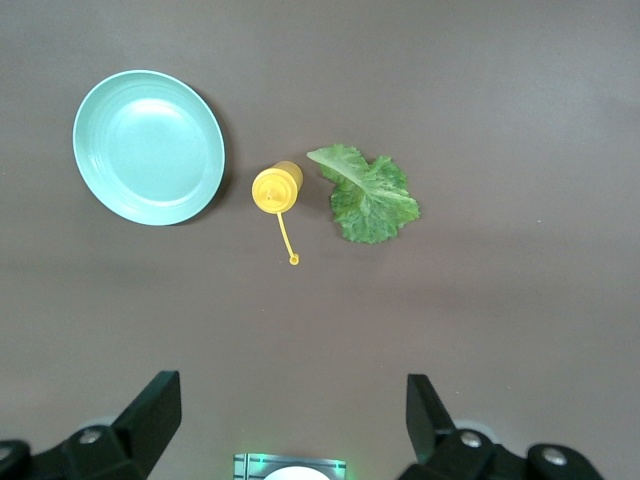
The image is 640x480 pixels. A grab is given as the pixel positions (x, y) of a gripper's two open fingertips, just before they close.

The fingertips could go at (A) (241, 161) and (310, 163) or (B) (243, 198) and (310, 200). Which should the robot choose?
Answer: B

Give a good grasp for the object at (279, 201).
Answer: [[251, 168], [300, 209]]

